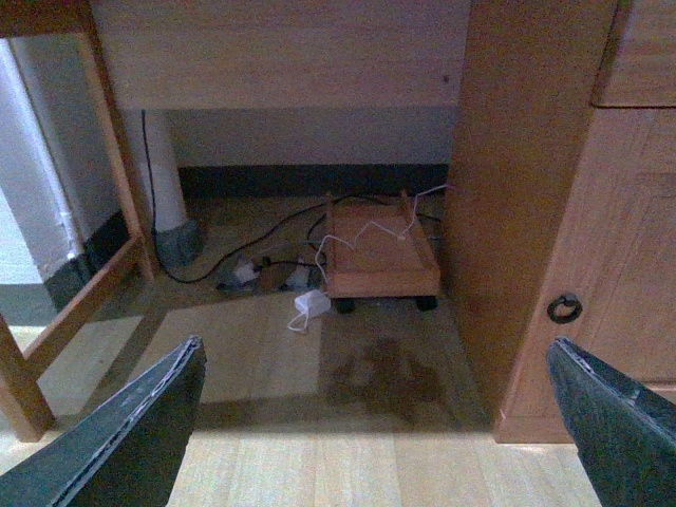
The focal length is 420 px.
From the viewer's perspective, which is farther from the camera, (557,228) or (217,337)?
(217,337)

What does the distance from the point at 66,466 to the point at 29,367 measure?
75.7cm

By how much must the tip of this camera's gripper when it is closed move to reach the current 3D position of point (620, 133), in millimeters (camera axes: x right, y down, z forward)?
(268, -145, 307)

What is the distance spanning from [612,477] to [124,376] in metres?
0.879

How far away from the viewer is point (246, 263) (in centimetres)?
112.6

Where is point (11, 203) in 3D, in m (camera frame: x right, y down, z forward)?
(-0.648, -0.109, 0.825)

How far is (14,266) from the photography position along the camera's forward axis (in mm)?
901

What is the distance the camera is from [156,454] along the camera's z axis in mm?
79

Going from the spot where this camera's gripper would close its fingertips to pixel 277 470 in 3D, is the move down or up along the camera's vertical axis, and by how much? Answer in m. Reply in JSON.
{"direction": "down", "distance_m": 0.305}

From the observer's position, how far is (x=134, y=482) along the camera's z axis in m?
0.073

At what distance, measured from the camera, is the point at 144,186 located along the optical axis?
1.034 metres

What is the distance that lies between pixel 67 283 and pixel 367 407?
77.6cm

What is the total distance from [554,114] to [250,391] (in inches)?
25.67

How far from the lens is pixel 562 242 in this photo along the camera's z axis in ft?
1.538

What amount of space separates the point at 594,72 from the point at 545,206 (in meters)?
0.151

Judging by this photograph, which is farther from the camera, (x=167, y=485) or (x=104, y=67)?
(x=104, y=67)

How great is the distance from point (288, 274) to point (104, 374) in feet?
1.523

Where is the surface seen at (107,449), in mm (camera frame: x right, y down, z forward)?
(-36, 30, 66)

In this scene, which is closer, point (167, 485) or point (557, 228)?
point (167, 485)

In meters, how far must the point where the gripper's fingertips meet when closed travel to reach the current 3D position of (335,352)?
0.777

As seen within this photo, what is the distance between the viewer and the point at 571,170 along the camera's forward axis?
1.424 ft

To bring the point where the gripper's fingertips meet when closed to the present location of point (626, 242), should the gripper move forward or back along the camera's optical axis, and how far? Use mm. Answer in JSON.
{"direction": "forward", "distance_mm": 367}

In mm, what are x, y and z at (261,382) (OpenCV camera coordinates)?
(-146, 236, 795)

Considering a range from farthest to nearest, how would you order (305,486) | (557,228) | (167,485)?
(305,486)
(557,228)
(167,485)

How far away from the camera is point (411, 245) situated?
1097 mm

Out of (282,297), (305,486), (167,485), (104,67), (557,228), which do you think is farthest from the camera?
(282,297)

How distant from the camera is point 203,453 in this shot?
66.9cm
